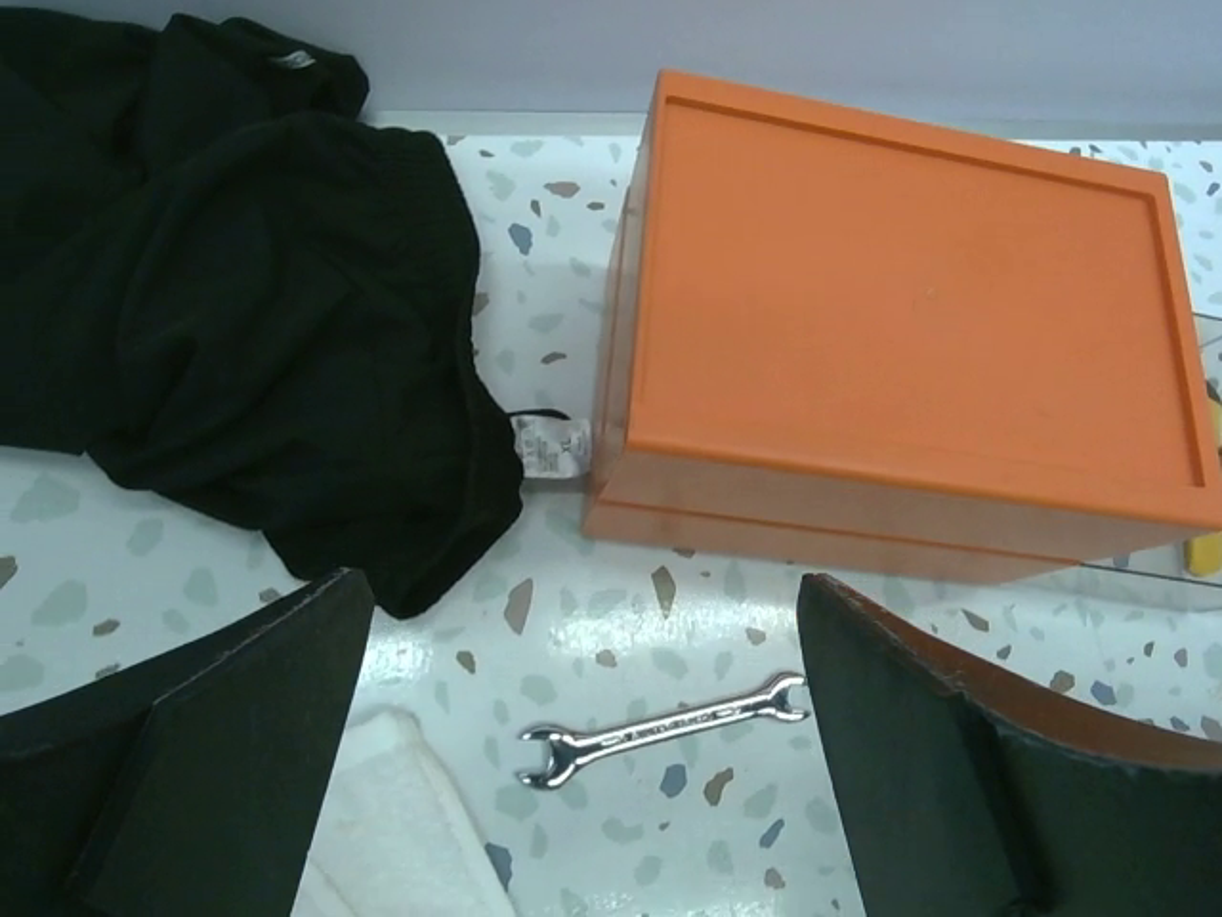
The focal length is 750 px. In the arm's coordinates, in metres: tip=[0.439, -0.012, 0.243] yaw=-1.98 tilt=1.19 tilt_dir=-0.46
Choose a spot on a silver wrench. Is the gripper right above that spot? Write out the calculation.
Silver wrench: at (575, 749)
Going straight down, the gripper lands at: (538, 671)
Gap right in the image ≈ 0.019 m
Gap up in the image ≈ -0.036 m
Image right, in the arm's axes = (cos(yaw), sin(yaw)) = (cos(-1.98), sin(-1.98)) = (-0.398, -0.917)
Image up, in the arm's axes = (-sin(yaw), cos(yaw)) = (0.917, -0.398)
Move = gap right × image right + gap up × image up = 0.019 × (-0.398, -0.917) + (-0.036) × (0.917, -0.398) = (-0.041, -0.003) m
New position = tip + move = (0.439, -0.012) + (-0.041, -0.003) = (0.398, -0.015) m
Distance to move = √((-0.041)² + (-0.003)²) = 0.041 m
Lined up (within 0.02 m)? 0.041 ≥ 0.02, so no
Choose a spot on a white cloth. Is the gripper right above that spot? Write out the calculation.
White cloth: at (396, 851)
Going straight down, the gripper lands at: (538, 671)
Gap right in the image ≈ -0.059 m
Gap up in the image ≈ -0.077 m
Image right, in the arm's axes = (cos(yaw), sin(yaw)) = (cos(-1.98), sin(-1.98)) = (-0.398, -0.917)
Image up, in the arm's axes = (-sin(yaw), cos(yaw)) = (0.917, -0.398)
Move = gap right × image right + gap up × image up = -0.059 × (-0.398, -0.917) + (-0.077) × (0.917, -0.398) = (-0.047, 0.085) m
New position = tip + move = (0.439, -0.012) + (-0.047, 0.085) = (0.392, 0.073) m
Distance to move = √((-0.047)² + 0.085²) = 0.097 m
Lined up (within 0.02 m)? 0.097 ≥ 0.02, so no
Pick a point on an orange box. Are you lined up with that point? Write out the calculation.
Orange box: at (902, 342)
Going straight down, the gripper lands at: (538, 671)
Gap right in the image ≈ 0.126 m
Gap up in the image ≈ 0.110 m
Image right, in the arm's axes = (cos(yaw), sin(yaw)) = (cos(-1.98), sin(-1.98)) = (-0.398, -0.917)
Image up, in the arm's axes = (-sin(yaw), cos(yaw)) = (0.917, -0.398)
Move = gap right × image right + gap up × image up = 0.126 × (-0.398, -0.917) + 0.110 × (0.917, -0.398) = (0.051, -0.159) m
New position = tip + move = (0.439, -0.012) + (0.051, -0.159) = (0.490, -0.171) m
Distance to move = √(0.051² + (-0.159)²) = 0.167 m
Lined up (within 0.02 m)? 0.167 ≥ 0.02, so no
